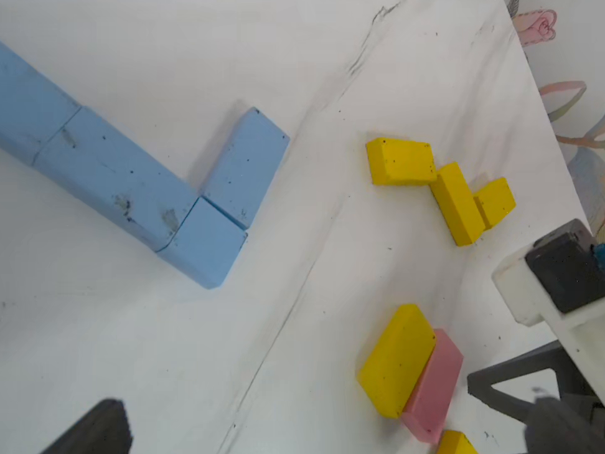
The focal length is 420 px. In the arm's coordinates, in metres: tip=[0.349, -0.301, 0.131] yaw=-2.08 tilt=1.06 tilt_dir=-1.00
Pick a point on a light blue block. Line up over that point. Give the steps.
Light blue block: at (101, 167)
Going straight down, the gripper lands at: (155, 405)
Offset right in the image ≈ -0.042 m
Offset up in the image ≈ 0.086 m
Image right, in the arm's axes = (cos(yaw), sin(yaw)) = (cos(-2.08), sin(-2.08)) = (-0.487, -0.873)
Image up, in the arm's axes = (-sin(yaw), cos(yaw)) = (0.873, -0.487)
Move = offset right · image right + offset up · image up = -0.042 · (-0.487, -0.873) + 0.086 · (0.873, -0.487) = (0.096, -0.005) m
Goal = tip + move = (0.349, -0.301) + (0.096, -0.005) = (0.445, -0.306) m
Distance to move = √(0.096² + (-0.005)²) = 0.096 m
Lined up already (within 0.02 m)? 0.096 ≥ 0.02, so no
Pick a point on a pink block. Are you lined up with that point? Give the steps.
Pink block: at (425, 413)
Going straight down, the gripper lands at: (155, 405)
Offset right in the image ≈ 0.159 m
Offset up in the image ≈ -0.008 m
Image right, in the arm's axes = (cos(yaw), sin(yaw)) = (cos(-2.08), sin(-2.08)) = (-0.487, -0.873)
Image up, in the arm's axes = (-sin(yaw), cos(yaw)) = (0.873, -0.487)
Move = offset right · image right + offset up · image up = 0.159 · (-0.487, -0.873) + (-0.008) · (0.873, -0.487) = (-0.084, -0.135) m
Goal = tip + move = (0.349, -0.301) + (-0.084, -0.135) = (0.265, -0.436) m
Distance to move = √((-0.084)² + (-0.135)²) = 0.159 m
Lined up (within 0.02 m)? 0.159 ≥ 0.02, so no
